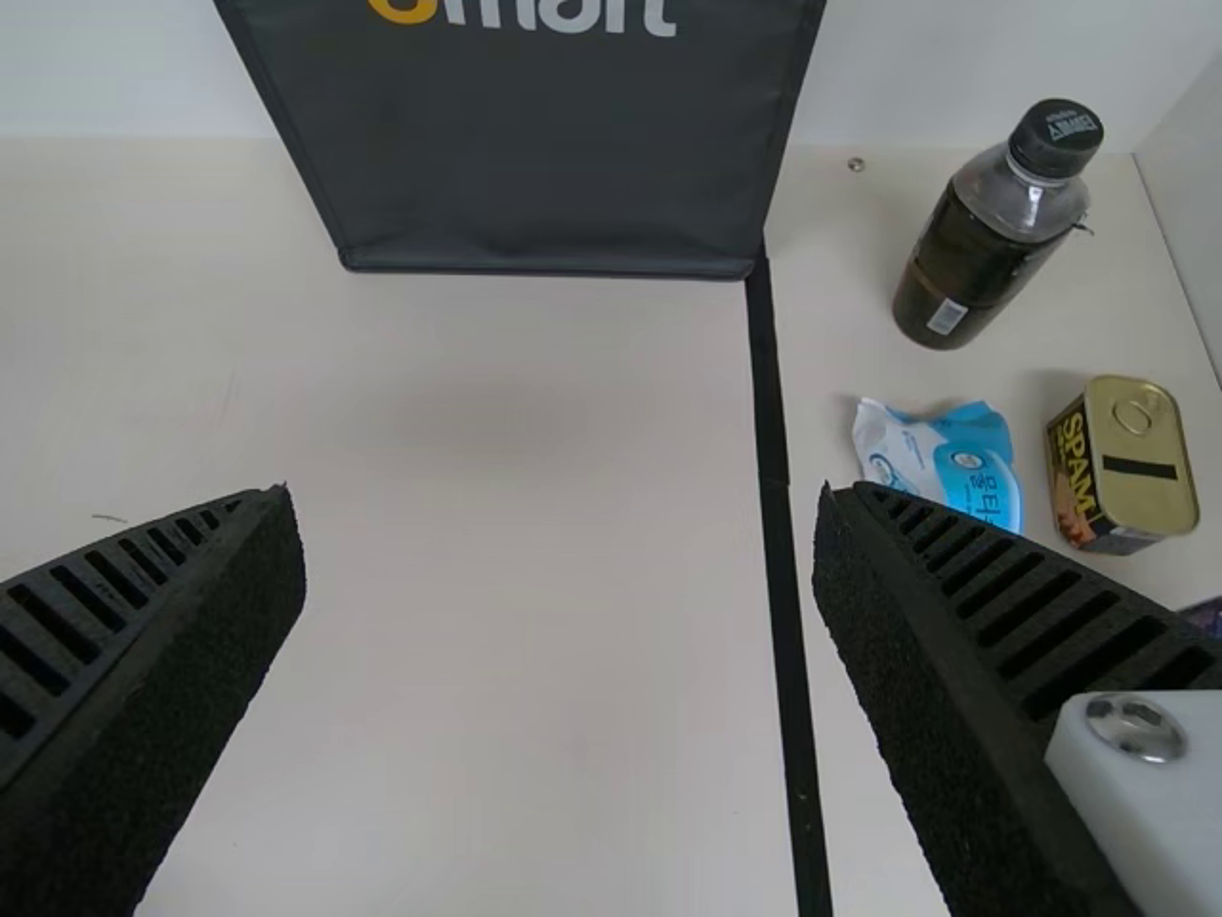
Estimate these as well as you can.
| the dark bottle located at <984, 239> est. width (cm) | 7.4 |
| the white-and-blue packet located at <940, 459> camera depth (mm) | 432 |
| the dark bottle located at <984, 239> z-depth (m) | 0.435 |
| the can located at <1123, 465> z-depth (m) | 0.443 |
